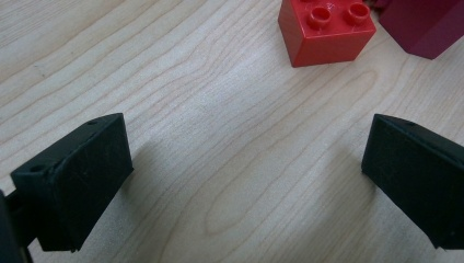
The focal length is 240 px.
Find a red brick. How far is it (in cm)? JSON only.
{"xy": [326, 30], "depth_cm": 10.0}
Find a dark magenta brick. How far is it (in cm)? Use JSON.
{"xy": [420, 25], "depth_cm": 10.8}
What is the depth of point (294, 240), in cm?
8.7
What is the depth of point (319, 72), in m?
0.114
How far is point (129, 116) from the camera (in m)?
0.104
